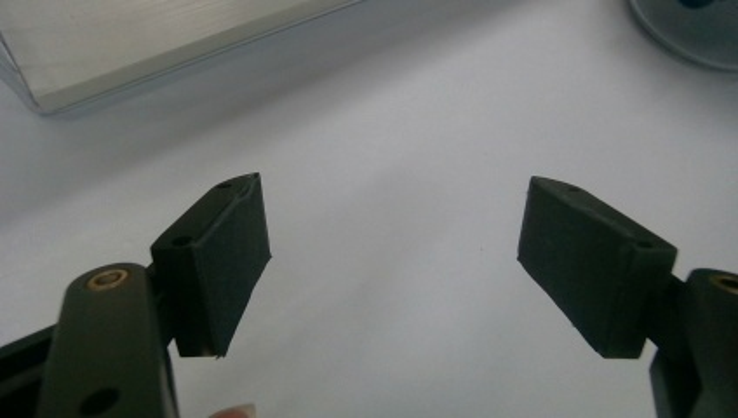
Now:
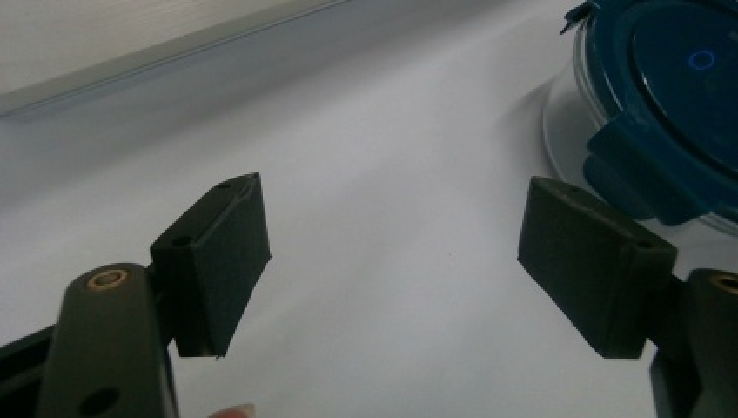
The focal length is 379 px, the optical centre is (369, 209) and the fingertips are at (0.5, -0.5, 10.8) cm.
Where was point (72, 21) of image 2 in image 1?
[114, 22]
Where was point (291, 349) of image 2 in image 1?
[300, 348]
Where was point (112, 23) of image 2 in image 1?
[149, 23]
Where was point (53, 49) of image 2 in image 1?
[96, 49]
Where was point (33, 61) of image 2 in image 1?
[79, 61]
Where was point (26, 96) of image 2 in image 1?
[71, 95]
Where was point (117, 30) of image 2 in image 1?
[154, 30]
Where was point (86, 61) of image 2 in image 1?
[125, 61]
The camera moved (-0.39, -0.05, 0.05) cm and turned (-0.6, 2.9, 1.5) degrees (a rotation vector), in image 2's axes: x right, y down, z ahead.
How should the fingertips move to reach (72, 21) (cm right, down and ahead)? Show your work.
Match in image 1: (114, 22)
Lens distortion: small
Without the rotation = (114, 22) rotated by (0.6, -2.9, -1.5) degrees = (79, 17)
Parallax in x = 79 - 72 = 7 px, too small to triangulate
Depth ~ 18.1 cm
Right of the camera ~ -14.3 cm
Down from the camera ~ -9.1 cm
Offset = (right, down, depth) - fingertips = (-14.3, -9.1, 18.1) - (0.5, -0.5, 10.8) = (-14.8, -8.6, 7.3) cm
If I closed now, would that point be between the fingertips? no
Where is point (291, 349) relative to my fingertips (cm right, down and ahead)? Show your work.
Match in image 1: (300, 348)
Lens distortion: small
Without the rotation = (300, 348) rotated by (0.6, -2.9, -1.5) degrees = (284, 347)
Parallax in x = 284 - 291 = -7 px, too small to triangulate
Depth ~ 15.5 cm
Right of the camera = (x - centre x) * depth / focal length = (291 - 369) * 15.5 / 379 = -3.2 cm
Down from the camera = (y - centre y) * depth / focal length = (349 - 209) * 15.5 / 379 = 5.7 cm
Offset = (right, down, depth) - fingertips = (-3.2, 5.7, 15.5) - (0.5, -0.5, 10.8) = (-3.7, 6.2, 4.7) cm
If I closed now, would that point be between the fingertips? no
